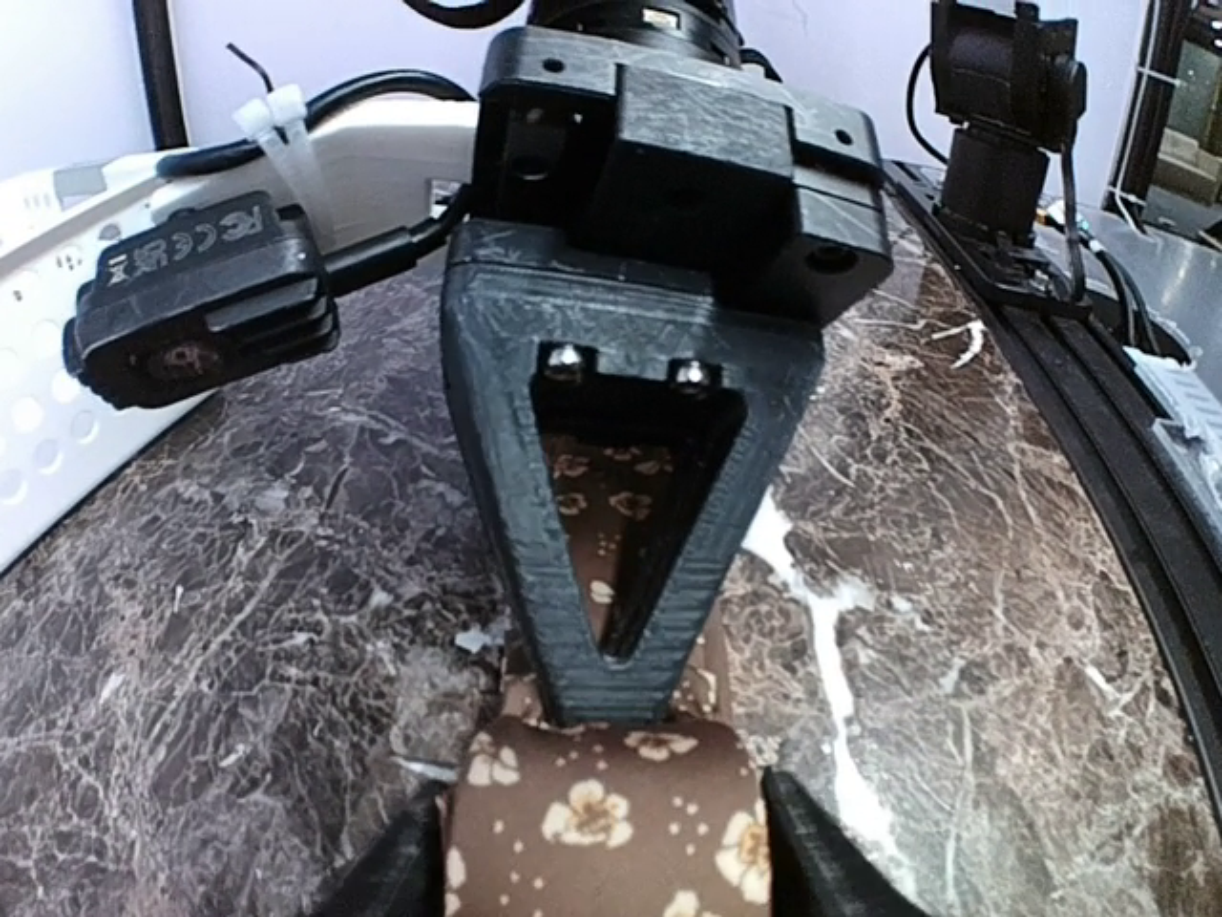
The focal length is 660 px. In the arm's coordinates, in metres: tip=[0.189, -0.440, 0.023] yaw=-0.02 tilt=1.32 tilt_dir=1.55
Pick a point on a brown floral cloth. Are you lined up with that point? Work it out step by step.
Brown floral cloth: at (596, 820)
Going straight down, the gripper lands at: (610, 808)
Gap right in the image ≈ -0.002 m
Gap up in the image ≈ -0.012 m
Image right, in the arm's axes = (cos(yaw), sin(yaw)) = (cos(-0.02), sin(-0.02)) = (1.000, -0.020)
Image up, in the arm's axes = (-sin(yaw), cos(yaw)) = (0.020, 1.000)
Move = gap right · image right + gap up · image up = -0.002 · (1.000, -0.020) + (-0.012) · (0.020, 1.000) = (-0.002, -0.012) m
Target = tip + move = (0.189, -0.440) + (-0.002, -0.012) = (0.187, -0.452) m
Length of the move = √((-0.002)² + (-0.012)²) = 0.012 m
Lined up (within 0.02 m)? 0.012 < 0.02, so yes
